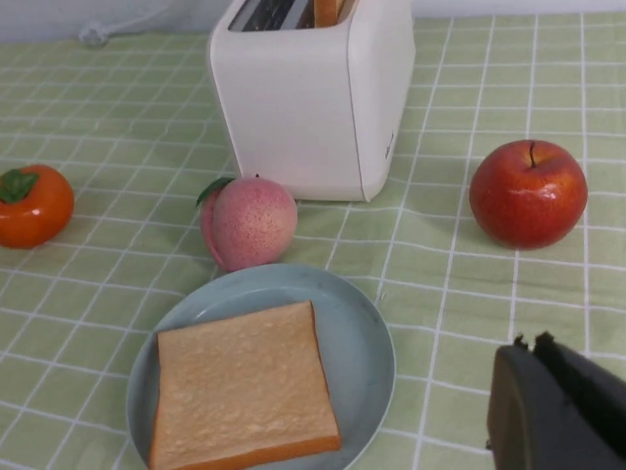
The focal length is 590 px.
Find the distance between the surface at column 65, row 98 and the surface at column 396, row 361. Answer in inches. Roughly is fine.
About 23 inches.

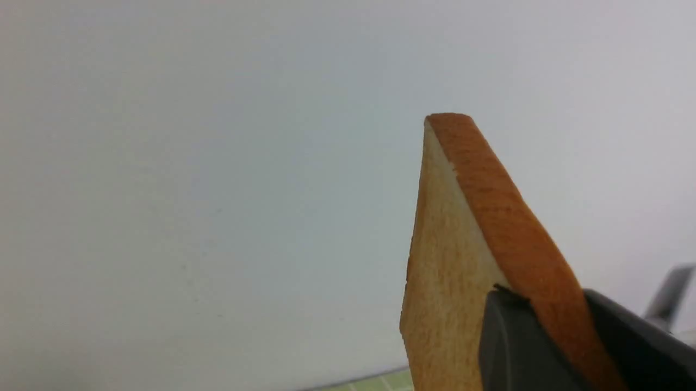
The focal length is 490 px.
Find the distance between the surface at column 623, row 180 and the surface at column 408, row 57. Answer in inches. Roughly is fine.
About 16 inches.

